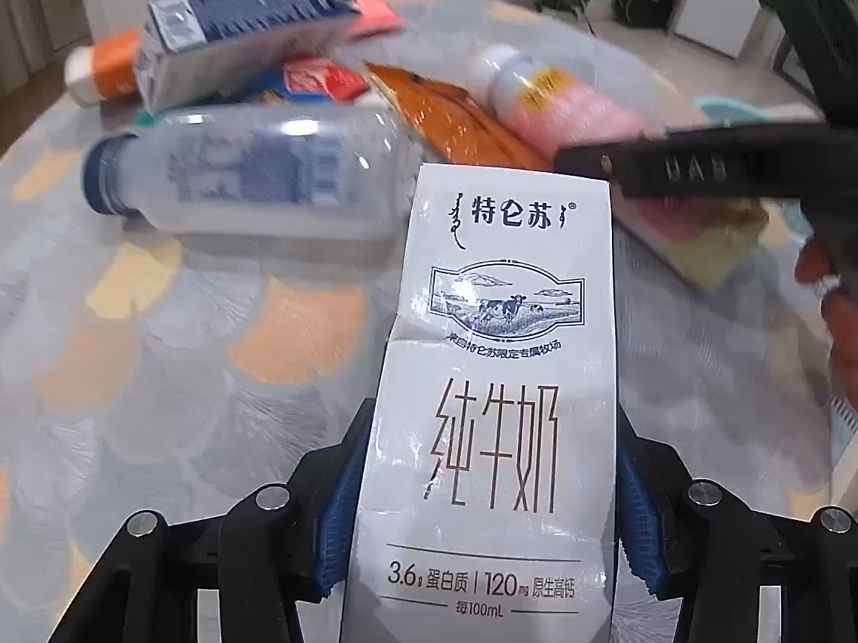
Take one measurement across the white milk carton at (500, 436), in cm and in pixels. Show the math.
Physical size ≈ 5.3 cm
Edge pixels: (373, 425), (615, 446)
Apparent size = √((615 − 373)² + (446 − 425)²) = 243 px
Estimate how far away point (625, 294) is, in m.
0.205
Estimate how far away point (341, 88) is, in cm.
23.2
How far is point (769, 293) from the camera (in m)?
0.219
